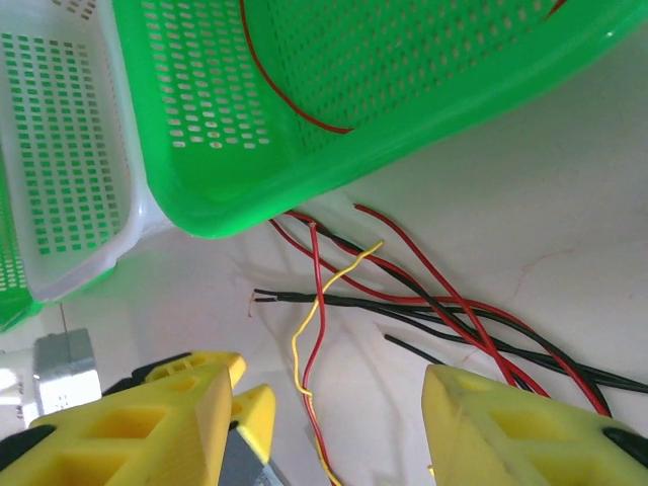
[INFO] the spot at pixel (204, 399) distance from viewpoint: 76 millimeters
[INFO] distance camera to the spot at pixel (233, 23): 287 millimeters
[INFO] range to the spot at pixel (593, 435): 62 millimeters
[INFO] the spot at pixel (28, 216) z distance from camera: 395 millimeters
[INFO] depth of the spot at pixel (259, 374): 333 millimeters
[INFO] camera distance the spot at pixel (78, 177) minus the spot at pixel (582, 186): 253 millimeters
